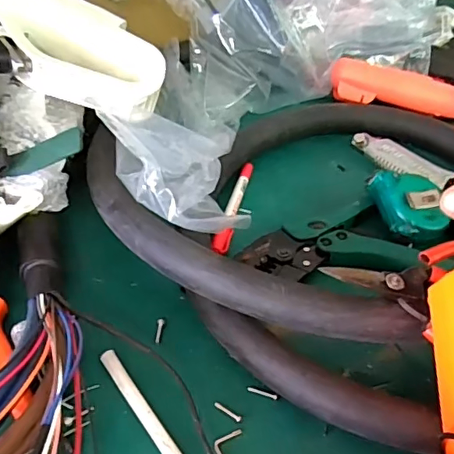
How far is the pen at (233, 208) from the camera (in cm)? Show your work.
Opposite edges: (246, 163), (218, 253)
Physical span across the line of sight ~ 9.1 cm
Apparent span = sqrt((246 - 218)**2 + (253 - 163)**2) = 94 px
Focal length ~ 500 px
Distance = focal length * physical span / apparent span = 500 * 9.1 / 94 = 48.4 cm
